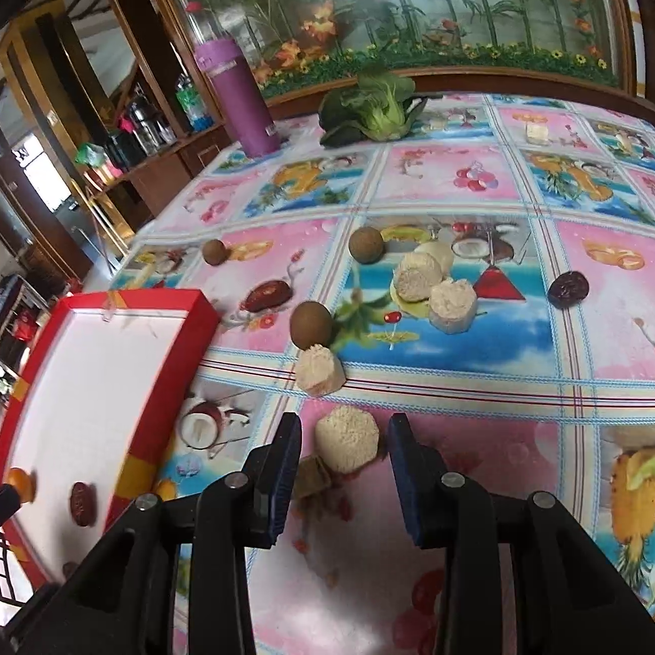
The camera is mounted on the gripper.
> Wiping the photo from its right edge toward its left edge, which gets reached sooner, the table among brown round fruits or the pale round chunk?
The table among brown round fruits.
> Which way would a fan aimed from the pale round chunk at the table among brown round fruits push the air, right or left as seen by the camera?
Right.
